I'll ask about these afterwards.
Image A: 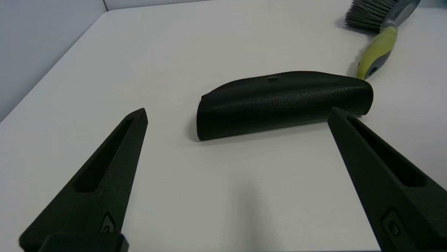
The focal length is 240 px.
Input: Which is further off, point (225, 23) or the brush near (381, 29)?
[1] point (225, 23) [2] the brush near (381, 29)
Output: 1
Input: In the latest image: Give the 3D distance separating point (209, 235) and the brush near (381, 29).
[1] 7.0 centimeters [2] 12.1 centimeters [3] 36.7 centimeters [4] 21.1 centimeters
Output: 3
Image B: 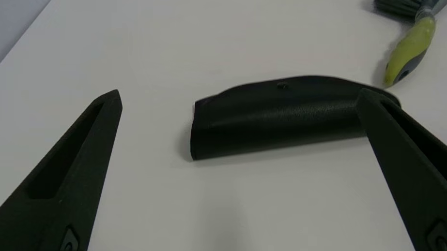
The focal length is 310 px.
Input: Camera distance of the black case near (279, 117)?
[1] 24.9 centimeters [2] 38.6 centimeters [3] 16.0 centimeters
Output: 1
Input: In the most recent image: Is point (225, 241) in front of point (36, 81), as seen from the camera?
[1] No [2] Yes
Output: 2
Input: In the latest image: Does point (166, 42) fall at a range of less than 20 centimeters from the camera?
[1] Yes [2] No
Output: 2
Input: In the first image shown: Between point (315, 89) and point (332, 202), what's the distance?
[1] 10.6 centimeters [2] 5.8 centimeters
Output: 1
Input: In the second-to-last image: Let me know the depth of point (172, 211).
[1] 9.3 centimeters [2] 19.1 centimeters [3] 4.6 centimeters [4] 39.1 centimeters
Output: 2
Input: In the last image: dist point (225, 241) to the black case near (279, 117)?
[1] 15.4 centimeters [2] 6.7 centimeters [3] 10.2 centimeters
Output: 3
